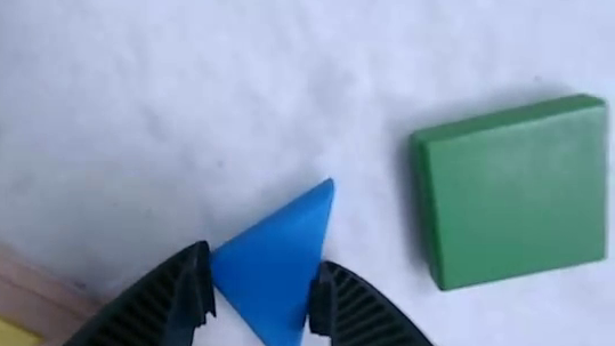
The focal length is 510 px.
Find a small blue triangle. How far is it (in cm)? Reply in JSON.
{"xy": [264, 268], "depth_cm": 11.6}
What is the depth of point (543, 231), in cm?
10.6
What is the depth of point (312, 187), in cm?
11.2
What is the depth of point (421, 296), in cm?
12.1
